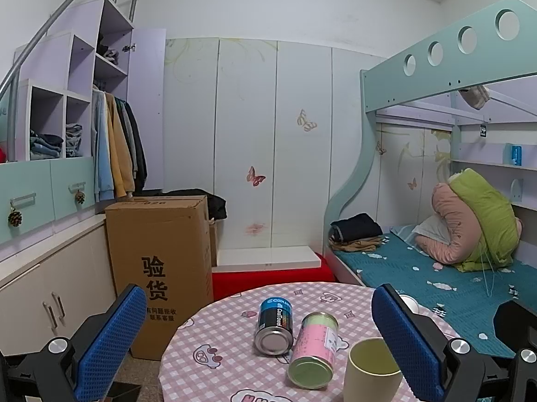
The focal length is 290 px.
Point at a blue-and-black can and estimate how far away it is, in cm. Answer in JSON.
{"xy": [272, 339], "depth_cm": 43.7}
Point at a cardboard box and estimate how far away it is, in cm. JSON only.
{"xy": [159, 236], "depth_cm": 117.5}
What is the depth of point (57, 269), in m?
0.768
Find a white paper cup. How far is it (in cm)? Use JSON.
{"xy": [373, 378], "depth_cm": 26.0}
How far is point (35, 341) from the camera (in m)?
0.568
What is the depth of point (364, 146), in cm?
191.4
